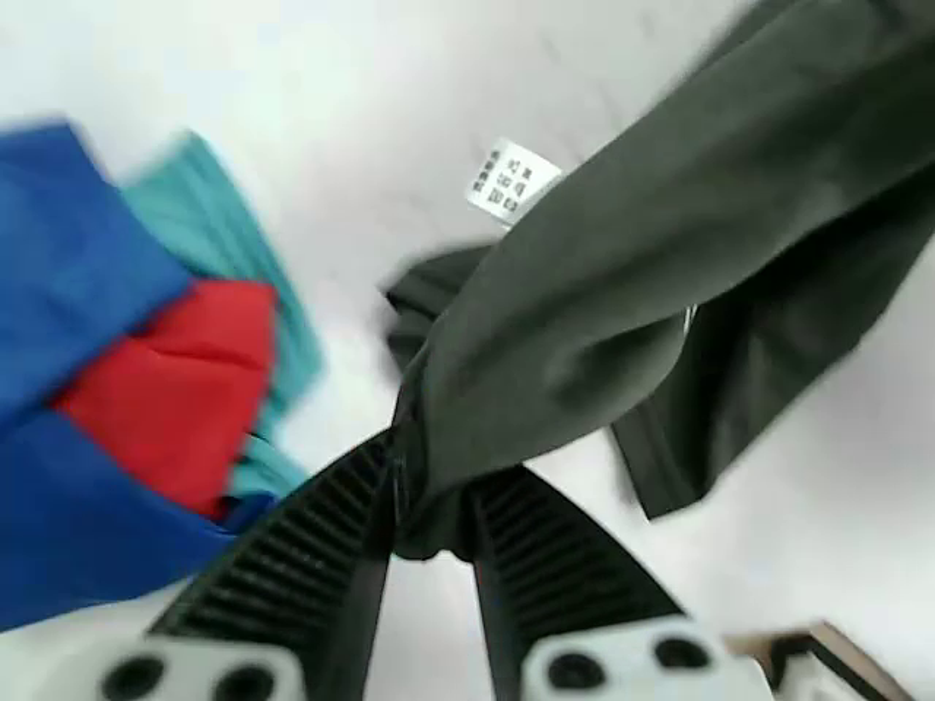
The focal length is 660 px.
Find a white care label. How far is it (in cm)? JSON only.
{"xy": [512, 178], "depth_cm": 25.6}
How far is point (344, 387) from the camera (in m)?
0.28
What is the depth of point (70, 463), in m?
0.23
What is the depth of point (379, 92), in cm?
26.3
